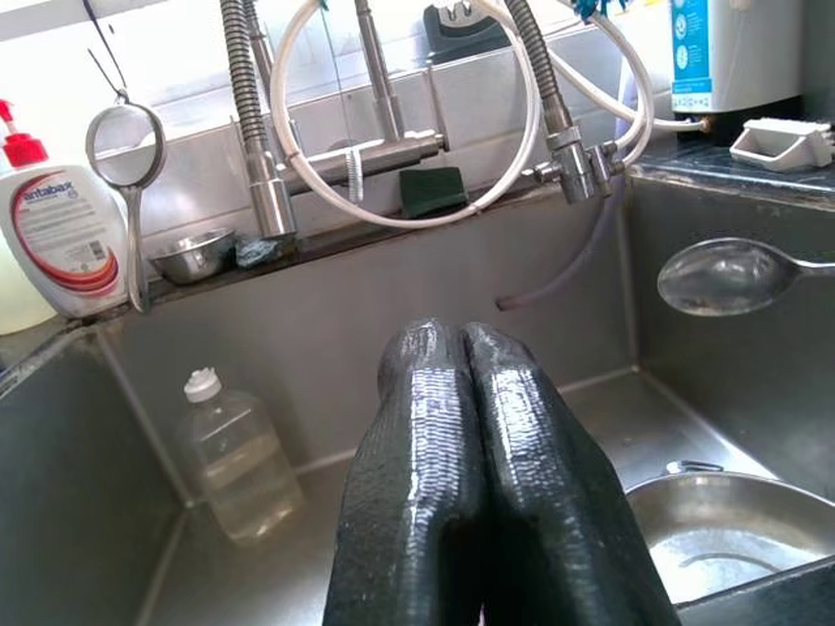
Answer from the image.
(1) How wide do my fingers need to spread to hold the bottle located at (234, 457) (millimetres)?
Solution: Around 75 mm across.
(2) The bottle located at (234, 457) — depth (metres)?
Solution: Approximately 0.474 m.
